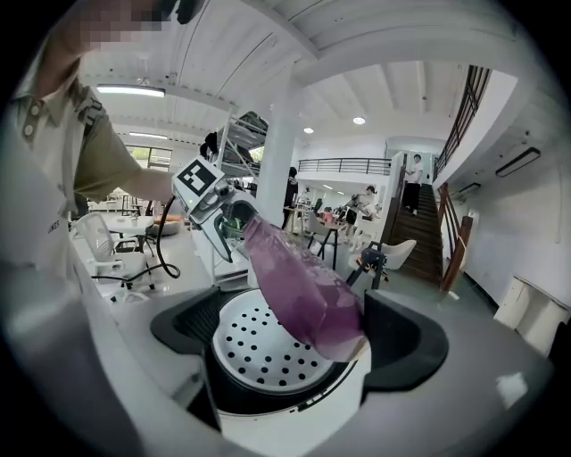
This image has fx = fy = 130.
What's the distance to the point at (210,332) from the camera position (m)?
Answer: 0.06
For the point at (352,139) and the point at (213,262), whose distance to the camera is larger?
Answer: point at (352,139)
Tell me how far into the scene the point at (350,106) sits, measured from the camera. Report lengths in m.
Answer: 4.31
Checking: how far is the point at (217,118) from my camera right now (m)?
Answer: 2.59
distance from camera to the point at (194,255) (m)?
Answer: 1.99
